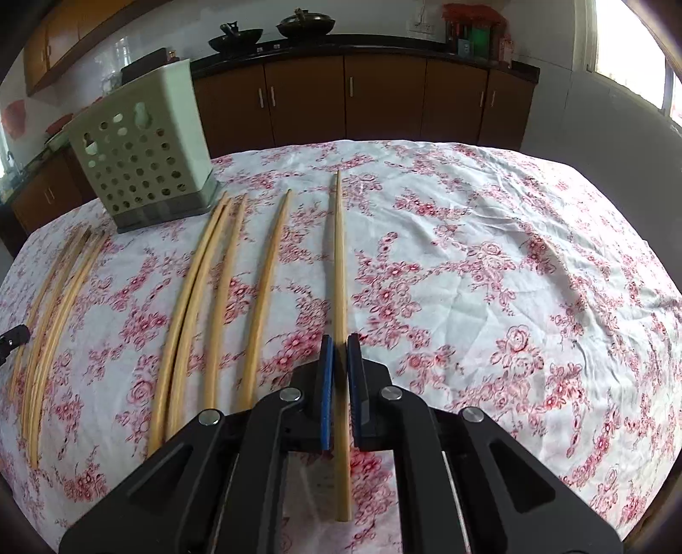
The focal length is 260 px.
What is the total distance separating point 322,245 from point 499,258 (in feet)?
0.427

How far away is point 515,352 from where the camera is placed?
0.394ft

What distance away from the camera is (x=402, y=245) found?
17.9 centimetres

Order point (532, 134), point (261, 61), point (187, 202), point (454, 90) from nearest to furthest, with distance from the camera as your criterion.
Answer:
point (187, 202) → point (261, 61) → point (454, 90) → point (532, 134)

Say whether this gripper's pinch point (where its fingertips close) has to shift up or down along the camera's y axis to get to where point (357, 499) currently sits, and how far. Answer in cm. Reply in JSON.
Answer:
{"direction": "down", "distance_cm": 5.7}

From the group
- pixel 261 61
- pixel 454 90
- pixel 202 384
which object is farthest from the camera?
pixel 454 90

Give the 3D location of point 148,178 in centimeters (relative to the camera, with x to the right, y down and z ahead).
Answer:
(-17.0, -8.7, 17.6)

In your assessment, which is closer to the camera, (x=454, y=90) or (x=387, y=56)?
(x=387, y=56)

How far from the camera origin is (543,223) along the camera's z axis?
20.0 centimetres

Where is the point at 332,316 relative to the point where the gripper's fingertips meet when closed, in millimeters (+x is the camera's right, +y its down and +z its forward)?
(-5, -15, 13)

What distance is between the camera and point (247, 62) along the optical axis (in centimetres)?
85.5

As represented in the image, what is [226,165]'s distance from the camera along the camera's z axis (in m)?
0.276

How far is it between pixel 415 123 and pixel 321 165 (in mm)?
1231

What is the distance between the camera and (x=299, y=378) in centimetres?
9.1

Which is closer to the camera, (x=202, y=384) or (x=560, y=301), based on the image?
(x=202, y=384)

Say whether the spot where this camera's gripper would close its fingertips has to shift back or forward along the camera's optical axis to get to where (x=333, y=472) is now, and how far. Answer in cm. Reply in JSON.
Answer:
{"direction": "back", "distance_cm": 3.9}

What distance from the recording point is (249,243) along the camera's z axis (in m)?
0.185

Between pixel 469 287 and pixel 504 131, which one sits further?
pixel 504 131

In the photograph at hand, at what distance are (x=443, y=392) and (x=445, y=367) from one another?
0.013 meters

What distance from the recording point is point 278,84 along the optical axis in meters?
0.973

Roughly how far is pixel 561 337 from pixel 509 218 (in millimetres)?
118

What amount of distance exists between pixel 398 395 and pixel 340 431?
4.3 cm

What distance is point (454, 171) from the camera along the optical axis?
0.256 meters

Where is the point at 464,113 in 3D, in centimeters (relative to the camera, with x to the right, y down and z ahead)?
(68.6, -90.2, 112.6)

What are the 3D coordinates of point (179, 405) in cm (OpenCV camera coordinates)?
(-8.3, 6.6, 10.5)

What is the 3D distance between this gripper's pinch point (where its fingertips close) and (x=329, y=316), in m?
0.021

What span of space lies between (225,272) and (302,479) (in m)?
0.132
